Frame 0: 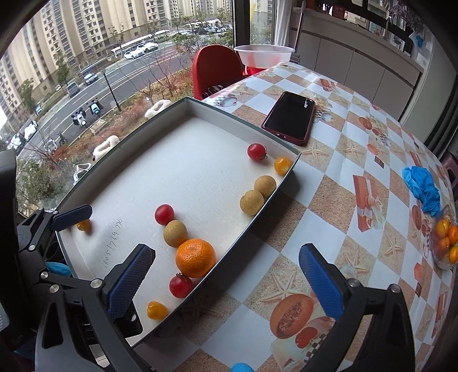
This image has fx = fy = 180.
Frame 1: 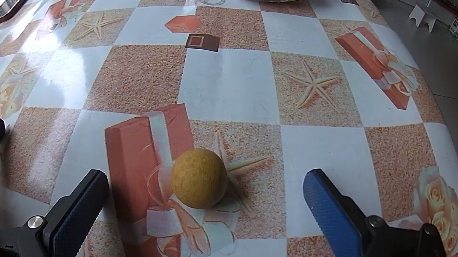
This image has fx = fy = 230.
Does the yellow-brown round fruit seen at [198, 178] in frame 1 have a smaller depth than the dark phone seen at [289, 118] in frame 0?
yes
